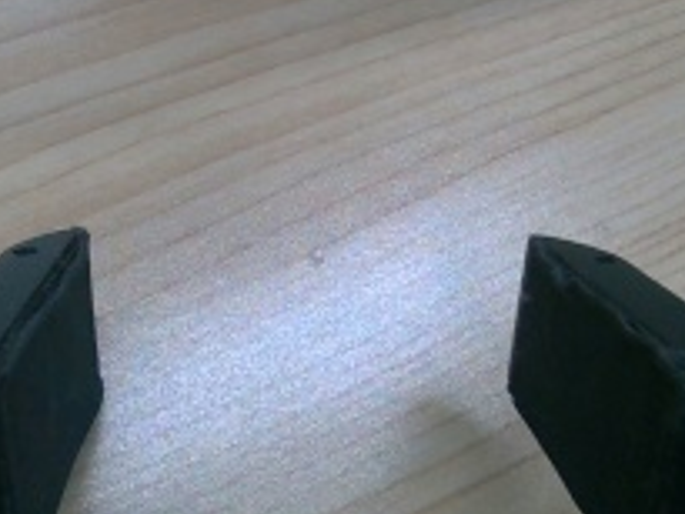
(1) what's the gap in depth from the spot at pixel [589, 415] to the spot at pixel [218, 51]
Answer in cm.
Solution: 5.7 centimeters
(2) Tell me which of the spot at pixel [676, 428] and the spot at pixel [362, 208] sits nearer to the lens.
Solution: The spot at pixel [676, 428]
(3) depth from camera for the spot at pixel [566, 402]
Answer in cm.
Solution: 9.1 centimeters
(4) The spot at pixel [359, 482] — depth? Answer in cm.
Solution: 10.6 centimeters
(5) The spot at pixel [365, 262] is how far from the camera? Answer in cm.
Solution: 12.6 centimeters
